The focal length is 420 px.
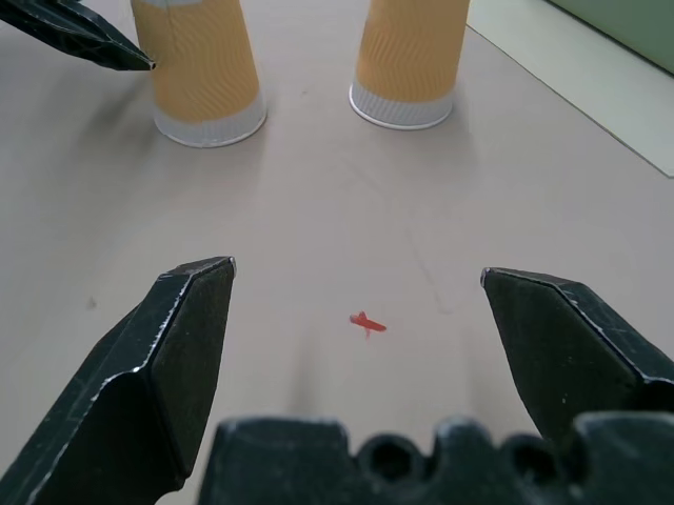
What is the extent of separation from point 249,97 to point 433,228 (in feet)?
0.45

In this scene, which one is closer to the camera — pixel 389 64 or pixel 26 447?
pixel 26 447

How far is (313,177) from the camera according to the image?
24.8cm

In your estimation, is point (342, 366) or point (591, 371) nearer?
point (591, 371)

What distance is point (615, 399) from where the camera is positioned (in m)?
0.06

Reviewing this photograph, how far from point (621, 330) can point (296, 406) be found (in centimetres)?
12.9

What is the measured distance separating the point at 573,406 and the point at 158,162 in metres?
0.24

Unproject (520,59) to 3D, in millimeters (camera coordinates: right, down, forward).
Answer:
(157, -160, 342)

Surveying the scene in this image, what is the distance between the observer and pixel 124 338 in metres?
0.06

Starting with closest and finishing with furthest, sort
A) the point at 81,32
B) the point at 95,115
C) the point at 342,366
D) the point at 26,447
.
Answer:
the point at 26,447
the point at 342,366
the point at 81,32
the point at 95,115

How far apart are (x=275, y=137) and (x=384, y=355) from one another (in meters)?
0.16

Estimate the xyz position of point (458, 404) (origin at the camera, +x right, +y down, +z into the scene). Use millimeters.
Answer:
(52, 62, 168)

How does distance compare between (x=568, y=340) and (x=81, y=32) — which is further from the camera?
(x=81, y=32)

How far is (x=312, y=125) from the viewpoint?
277 millimetres

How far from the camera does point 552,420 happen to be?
75 millimetres

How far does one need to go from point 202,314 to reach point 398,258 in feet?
0.49

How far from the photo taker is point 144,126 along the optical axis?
27.0 centimetres

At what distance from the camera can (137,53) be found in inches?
8.73

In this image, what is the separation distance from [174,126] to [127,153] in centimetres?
3.3

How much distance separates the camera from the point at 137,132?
0.27m

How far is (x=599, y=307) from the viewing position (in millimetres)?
70

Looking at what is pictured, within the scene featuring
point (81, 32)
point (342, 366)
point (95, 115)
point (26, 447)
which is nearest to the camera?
point (26, 447)

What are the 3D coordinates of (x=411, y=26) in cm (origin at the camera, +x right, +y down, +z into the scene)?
(4.4, -12.4, 22.8)
